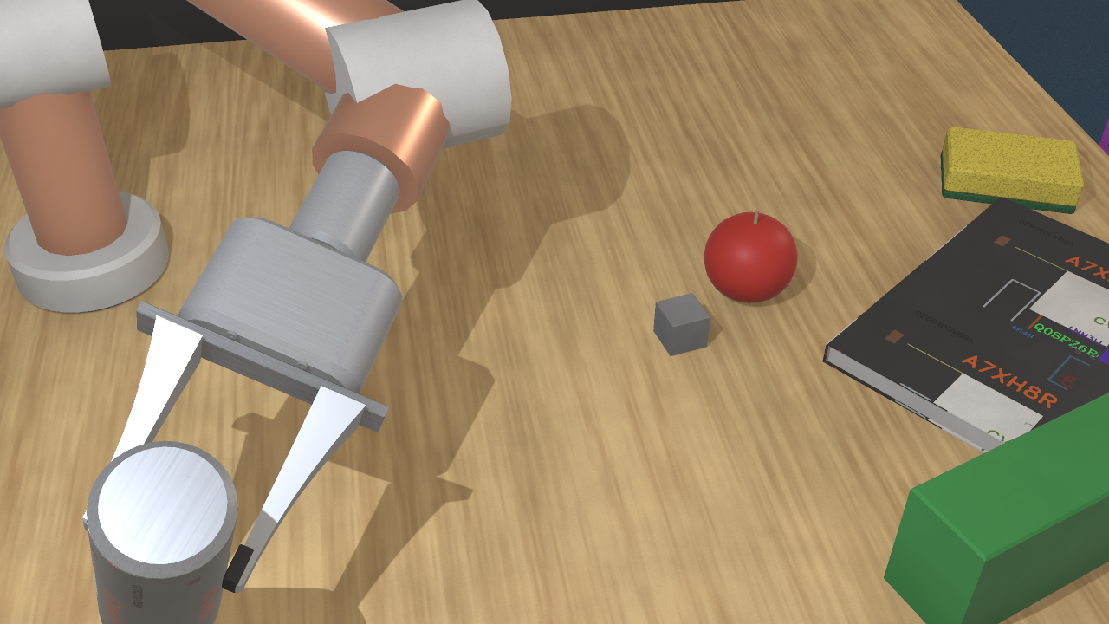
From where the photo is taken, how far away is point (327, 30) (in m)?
0.614

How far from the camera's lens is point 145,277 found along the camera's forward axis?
790 millimetres

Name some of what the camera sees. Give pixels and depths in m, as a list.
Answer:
- block [681,324]: 0.737 m
- sponge [1011,169]: 0.868 m

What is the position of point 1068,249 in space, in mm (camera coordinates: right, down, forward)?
(355, -43, 813)

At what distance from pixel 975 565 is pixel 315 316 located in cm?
32.6

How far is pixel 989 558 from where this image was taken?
54.2cm

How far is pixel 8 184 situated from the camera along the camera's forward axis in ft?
2.939

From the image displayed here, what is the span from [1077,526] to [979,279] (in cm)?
25.0

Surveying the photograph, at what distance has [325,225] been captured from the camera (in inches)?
22.14

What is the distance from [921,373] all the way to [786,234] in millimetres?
124

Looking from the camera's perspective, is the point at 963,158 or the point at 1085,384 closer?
the point at 1085,384

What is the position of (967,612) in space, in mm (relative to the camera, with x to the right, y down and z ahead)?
(199, 144, 567)

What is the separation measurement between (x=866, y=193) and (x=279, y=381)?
0.519 m

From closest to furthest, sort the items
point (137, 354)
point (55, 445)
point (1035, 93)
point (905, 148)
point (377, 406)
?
1. point (377, 406)
2. point (55, 445)
3. point (137, 354)
4. point (905, 148)
5. point (1035, 93)

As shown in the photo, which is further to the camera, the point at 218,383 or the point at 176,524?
the point at 218,383

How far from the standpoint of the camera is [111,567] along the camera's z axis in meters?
0.425

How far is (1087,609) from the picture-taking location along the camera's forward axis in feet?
1.991

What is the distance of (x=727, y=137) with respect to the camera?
0.950 meters
